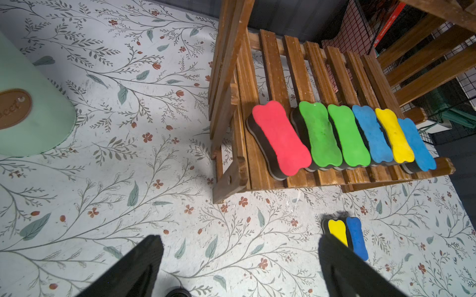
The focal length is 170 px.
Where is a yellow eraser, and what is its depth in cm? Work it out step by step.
Position in the image: (404, 155)
Edges: (384, 109), (406, 161)
Span in pixels = √((406 - 384)² + (161 - 109)²) = 56 px
True span ≈ 6.7 cm
Distance from the camera = focal length × true span / span in pixels = 170 × 6.7 / 56 = 20.3 cm
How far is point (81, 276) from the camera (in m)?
0.207
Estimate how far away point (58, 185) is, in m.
0.231
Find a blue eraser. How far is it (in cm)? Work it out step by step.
Position in the image: (380, 151)
Edges: (362, 106), (384, 161)
Span in pixels = √((384 - 362)² + (161 - 106)²) = 59 px
True span ≈ 6.7 cm
Distance from the camera = focal length × true span / span in pixels = 170 × 6.7 / 59 = 19.3 cm
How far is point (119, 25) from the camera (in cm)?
34.8
